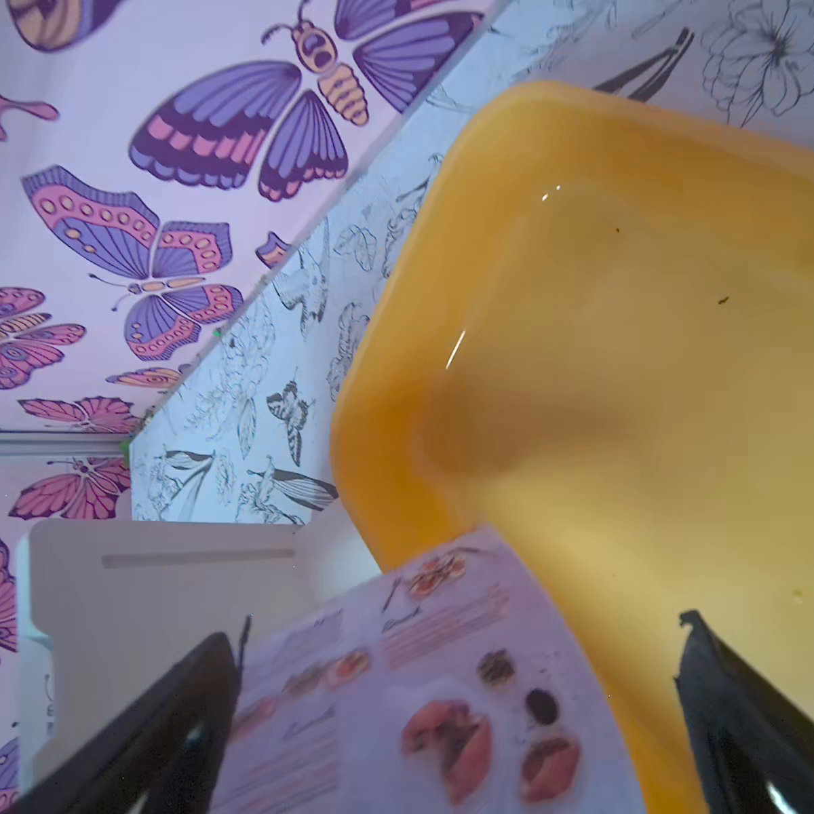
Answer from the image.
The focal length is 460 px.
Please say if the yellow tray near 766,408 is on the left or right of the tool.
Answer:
Right
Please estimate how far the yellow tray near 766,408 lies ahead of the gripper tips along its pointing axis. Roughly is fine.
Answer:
~12 centimetres
